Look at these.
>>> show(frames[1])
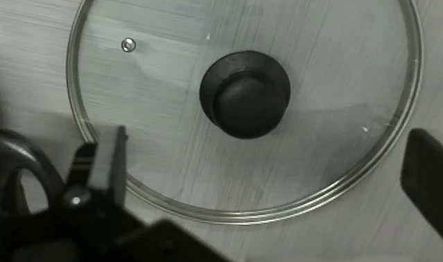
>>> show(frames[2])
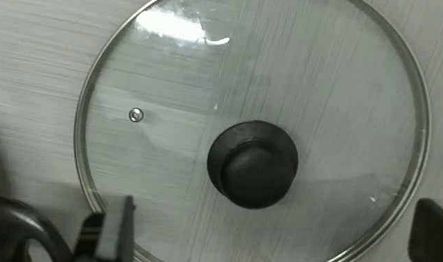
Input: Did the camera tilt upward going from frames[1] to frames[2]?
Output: Yes.
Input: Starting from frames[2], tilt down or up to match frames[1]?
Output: Down.
